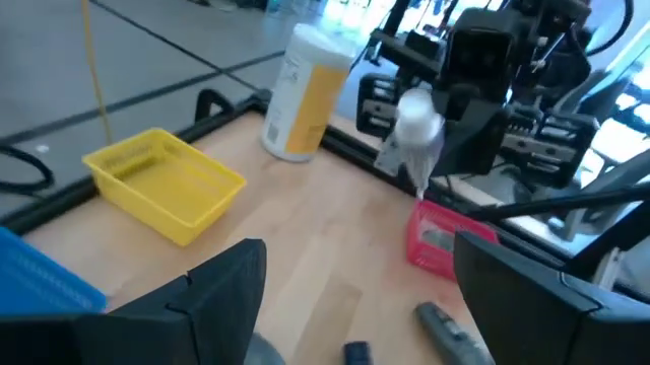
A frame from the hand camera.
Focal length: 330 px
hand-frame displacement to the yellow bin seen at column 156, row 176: 0.248 meters left, then 0.087 meters down, then 0.333 meters forward.
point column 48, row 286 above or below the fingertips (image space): Below.
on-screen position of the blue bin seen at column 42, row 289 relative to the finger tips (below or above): Below.
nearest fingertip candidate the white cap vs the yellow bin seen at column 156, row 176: The white cap.
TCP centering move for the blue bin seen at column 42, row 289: 0.260 meters left, then 0.126 meters down.
